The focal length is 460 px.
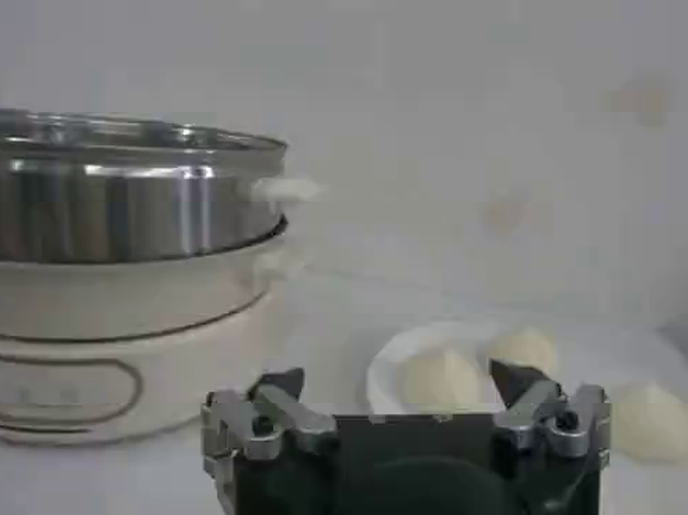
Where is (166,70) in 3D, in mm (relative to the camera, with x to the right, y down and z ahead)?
(-276, -291, 734)

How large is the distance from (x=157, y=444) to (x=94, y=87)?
63.0 cm

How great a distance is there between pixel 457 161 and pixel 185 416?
49.3 cm

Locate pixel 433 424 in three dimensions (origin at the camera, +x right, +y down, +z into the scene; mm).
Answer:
(26, 48, 128)

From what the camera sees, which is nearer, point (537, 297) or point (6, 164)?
point (6, 164)

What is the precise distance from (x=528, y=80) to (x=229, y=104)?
1.461 feet

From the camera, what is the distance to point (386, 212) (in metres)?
0.701

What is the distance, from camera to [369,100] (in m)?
0.669

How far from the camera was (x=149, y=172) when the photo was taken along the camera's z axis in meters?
0.294

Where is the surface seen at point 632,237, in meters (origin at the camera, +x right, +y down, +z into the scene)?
(0.419, -0.030, 0.630)

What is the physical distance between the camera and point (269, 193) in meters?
0.366

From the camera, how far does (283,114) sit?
0.705m

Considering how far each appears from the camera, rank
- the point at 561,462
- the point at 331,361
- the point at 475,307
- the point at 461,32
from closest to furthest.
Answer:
the point at 561,462 < the point at 331,361 < the point at 461,32 < the point at 475,307

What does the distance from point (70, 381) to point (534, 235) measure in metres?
0.590

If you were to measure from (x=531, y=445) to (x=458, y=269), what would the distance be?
1.940 ft

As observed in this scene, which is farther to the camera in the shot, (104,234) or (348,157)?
(348,157)

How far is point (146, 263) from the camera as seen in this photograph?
30.7 cm

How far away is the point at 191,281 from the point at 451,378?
269 millimetres

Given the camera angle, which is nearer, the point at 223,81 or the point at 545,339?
the point at 545,339

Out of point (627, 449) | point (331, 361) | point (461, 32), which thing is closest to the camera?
point (627, 449)

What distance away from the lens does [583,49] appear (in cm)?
59.1

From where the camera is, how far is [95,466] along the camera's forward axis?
0.357m

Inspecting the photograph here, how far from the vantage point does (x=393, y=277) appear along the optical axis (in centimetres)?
72.3
